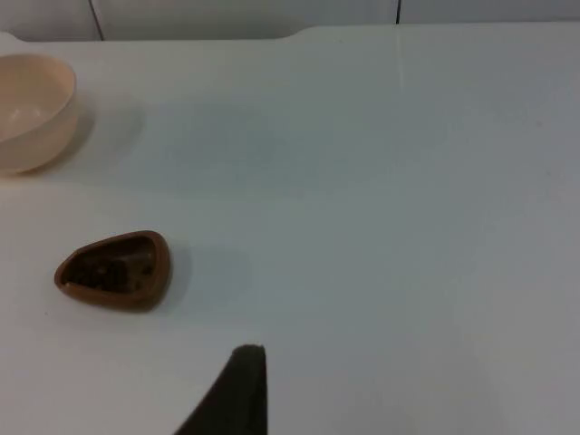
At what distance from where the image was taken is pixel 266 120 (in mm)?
613

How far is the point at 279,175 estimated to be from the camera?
556 mm

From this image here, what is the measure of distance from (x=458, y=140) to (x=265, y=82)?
0.235 meters

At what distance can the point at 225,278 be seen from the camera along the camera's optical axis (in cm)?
47.7

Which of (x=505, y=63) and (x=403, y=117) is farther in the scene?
(x=505, y=63)

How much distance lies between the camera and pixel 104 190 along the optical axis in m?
0.555

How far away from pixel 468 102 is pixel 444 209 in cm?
16.7

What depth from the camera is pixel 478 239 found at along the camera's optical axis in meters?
0.488

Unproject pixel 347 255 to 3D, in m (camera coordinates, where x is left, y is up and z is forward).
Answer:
(-0.052, -0.019, 0.486)

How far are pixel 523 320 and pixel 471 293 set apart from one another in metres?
0.043

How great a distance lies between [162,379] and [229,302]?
8.1 centimetres

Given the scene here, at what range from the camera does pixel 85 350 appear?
1.444 ft

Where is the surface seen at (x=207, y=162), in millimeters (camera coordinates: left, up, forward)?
(85, 74, 573)

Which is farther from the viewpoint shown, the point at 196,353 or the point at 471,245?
the point at 471,245

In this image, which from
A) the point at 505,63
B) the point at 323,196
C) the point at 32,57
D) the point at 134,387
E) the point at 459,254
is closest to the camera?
the point at 134,387

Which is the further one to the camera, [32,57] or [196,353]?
[32,57]

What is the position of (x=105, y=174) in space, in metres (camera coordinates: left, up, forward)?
(0.188, 0.061, 0.571)

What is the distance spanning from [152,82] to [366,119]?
0.869 ft

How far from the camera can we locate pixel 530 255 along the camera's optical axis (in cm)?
47.4

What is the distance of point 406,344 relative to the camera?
42.6 cm

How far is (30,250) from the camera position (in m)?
0.510

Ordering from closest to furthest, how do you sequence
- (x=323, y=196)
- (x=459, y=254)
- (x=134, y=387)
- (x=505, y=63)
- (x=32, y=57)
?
(x=134, y=387), (x=459, y=254), (x=323, y=196), (x=32, y=57), (x=505, y=63)

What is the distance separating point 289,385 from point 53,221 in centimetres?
28.4
